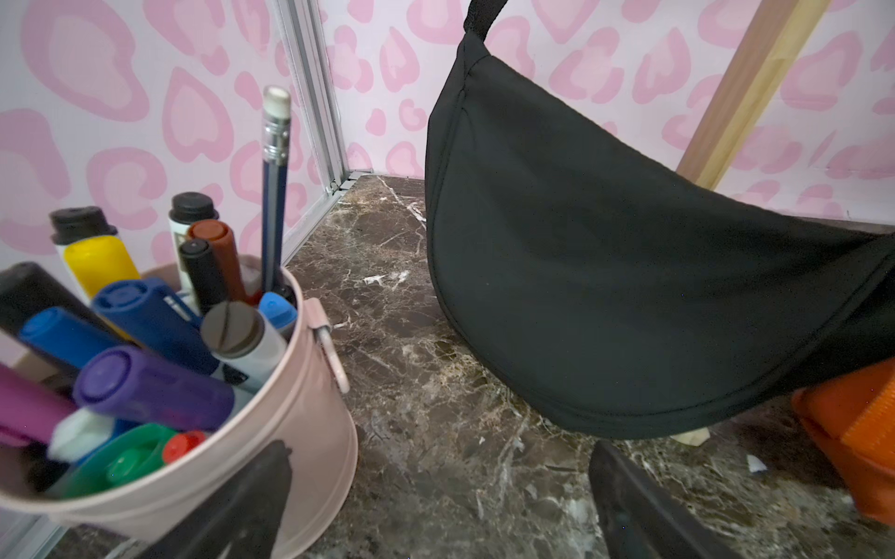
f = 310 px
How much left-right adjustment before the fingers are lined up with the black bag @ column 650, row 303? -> Probably 12.1 centimeters to the right.
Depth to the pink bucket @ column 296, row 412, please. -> Approximately 11.4 centimeters.
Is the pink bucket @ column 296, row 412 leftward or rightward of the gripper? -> Going by the photo, left.
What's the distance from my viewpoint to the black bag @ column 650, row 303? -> About 17.7 centimeters.
